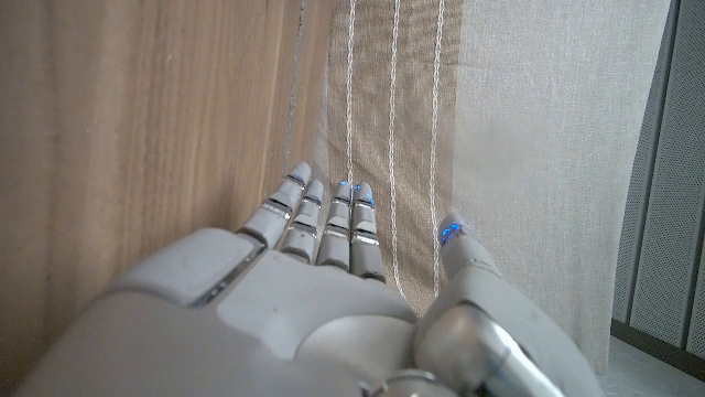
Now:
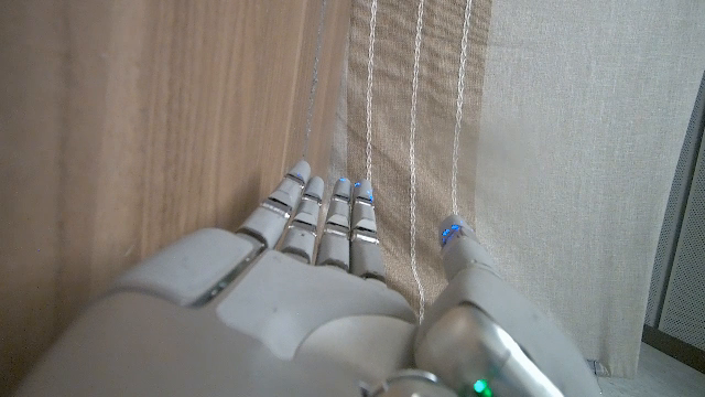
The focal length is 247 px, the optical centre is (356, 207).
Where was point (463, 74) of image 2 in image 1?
[436, 92]
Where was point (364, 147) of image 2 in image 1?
[345, 162]
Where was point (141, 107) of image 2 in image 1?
[120, 164]
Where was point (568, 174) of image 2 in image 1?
[537, 184]
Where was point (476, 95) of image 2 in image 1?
[449, 111]
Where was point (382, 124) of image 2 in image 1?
[362, 139]
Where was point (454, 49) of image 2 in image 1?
[427, 69]
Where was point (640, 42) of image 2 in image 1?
[593, 63]
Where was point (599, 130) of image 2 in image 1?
[562, 143]
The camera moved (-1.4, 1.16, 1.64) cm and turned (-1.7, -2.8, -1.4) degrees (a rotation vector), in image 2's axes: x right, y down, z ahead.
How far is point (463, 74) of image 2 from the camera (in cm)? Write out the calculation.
In image 1: (436, 92)
Lens distortion: small, but non-square pixels can throw off triangulation
Depth by eye ≈ 57.2 cm
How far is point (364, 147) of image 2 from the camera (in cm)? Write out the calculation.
In image 1: (345, 162)
Lens distortion: small
Corrected for the turn = (345, 162) rotated by (1.7, 2.8, 1.4) degrees = (358, 154)
Shift in y = 154 - 147 = 7 px, too small to triangulate
Depth by eye ≈ 59.3 cm
